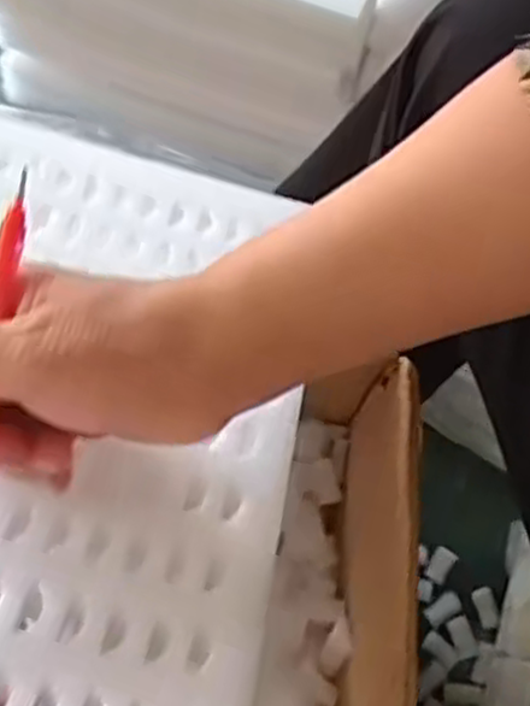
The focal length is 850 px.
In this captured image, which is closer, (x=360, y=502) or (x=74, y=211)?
(x=74, y=211)

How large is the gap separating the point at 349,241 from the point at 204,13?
475 millimetres

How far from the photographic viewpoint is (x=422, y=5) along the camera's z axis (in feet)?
1.976

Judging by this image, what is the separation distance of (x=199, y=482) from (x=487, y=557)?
0.462 m

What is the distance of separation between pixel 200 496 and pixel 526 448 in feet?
0.653

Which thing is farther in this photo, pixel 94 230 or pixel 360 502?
pixel 360 502

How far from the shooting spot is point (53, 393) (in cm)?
27.8

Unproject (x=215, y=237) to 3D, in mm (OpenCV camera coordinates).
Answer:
(-26, -60, 441)

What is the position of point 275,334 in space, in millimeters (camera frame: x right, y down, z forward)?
(4, -7, 292)

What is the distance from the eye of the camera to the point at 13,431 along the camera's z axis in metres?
0.302

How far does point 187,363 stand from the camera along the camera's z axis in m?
0.286

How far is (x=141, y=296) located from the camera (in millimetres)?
283

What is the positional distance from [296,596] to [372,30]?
0.432 metres

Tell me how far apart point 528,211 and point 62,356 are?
16.0cm

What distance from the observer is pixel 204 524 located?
34.5 centimetres

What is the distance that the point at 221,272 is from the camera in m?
0.286

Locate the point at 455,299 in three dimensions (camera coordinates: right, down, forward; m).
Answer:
(0.068, -0.019, 0.299)

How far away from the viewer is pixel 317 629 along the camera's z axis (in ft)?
1.572

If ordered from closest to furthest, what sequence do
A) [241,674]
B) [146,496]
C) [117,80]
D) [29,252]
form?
[241,674], [146,496], [29,252], [117,80]

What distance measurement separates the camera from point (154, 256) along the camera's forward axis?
16.64 inches

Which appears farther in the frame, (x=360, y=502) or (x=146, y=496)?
(x=360, y=502)

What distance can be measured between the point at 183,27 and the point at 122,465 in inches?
18.81

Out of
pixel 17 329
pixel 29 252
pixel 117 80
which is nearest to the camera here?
pixel 17 329
